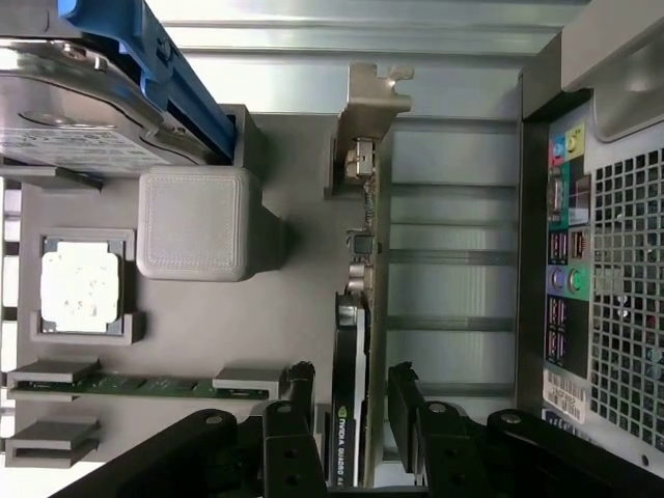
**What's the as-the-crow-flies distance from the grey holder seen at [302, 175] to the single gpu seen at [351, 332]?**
11.0 cm

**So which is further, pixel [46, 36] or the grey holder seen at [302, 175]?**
the grey holder seen at [302, 175]

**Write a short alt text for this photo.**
A black robot gripper is positioned around a graphics card in a grey tray of computer parts.

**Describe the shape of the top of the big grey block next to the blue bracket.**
It is roughly square with rounded corners.

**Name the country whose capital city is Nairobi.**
Kenya

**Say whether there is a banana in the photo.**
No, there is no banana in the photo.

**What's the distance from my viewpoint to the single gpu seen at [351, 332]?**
16.3 cm

